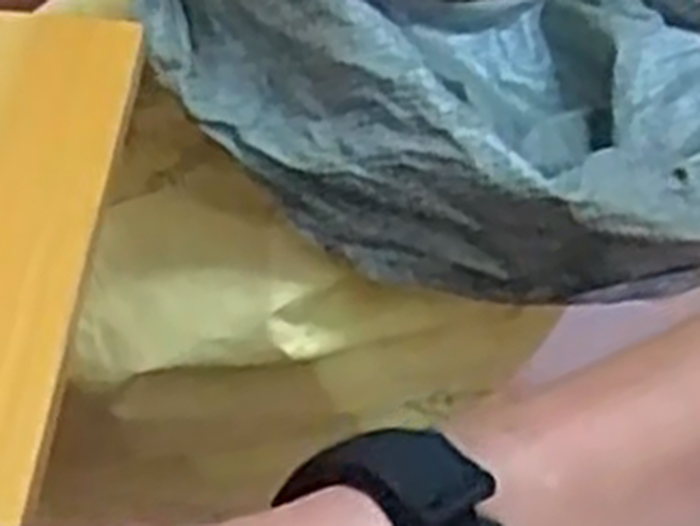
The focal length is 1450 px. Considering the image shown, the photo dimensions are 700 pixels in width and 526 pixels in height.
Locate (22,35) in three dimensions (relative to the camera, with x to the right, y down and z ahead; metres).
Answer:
(-0.130, -0.090, 0.577)

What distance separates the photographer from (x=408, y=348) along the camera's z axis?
0.725 meters

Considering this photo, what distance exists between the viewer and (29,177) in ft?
1.761

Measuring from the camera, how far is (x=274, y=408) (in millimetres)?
762

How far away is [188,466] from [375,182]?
0.228 metres

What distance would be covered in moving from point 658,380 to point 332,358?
0.364 m

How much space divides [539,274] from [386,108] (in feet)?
0.386

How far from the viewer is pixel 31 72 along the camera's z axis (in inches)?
22.40

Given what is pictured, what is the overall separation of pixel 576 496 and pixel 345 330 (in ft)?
1.197

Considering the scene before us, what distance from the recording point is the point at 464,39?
2.960 ft

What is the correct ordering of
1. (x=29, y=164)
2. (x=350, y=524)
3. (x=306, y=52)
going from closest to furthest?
1. (x=350, y=524)
2. (x=29, y=164)
3. (x=306, y=52)

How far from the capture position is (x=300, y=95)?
660mm

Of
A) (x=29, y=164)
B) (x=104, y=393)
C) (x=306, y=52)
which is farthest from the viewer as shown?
(x=104, y=393)

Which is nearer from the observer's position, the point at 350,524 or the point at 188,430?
the point at 350,524

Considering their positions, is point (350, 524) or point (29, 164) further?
point (29, 164)

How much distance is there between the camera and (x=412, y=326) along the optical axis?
0.711 meters

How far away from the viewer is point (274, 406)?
760 millimetres

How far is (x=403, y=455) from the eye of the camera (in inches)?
12.61

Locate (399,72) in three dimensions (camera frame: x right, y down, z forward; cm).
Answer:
(2.1, -8.2, 62.3)

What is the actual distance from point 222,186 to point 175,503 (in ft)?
0.606

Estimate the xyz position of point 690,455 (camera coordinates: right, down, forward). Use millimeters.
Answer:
(83, 47, 351)

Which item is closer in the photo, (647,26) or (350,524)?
(350,524)
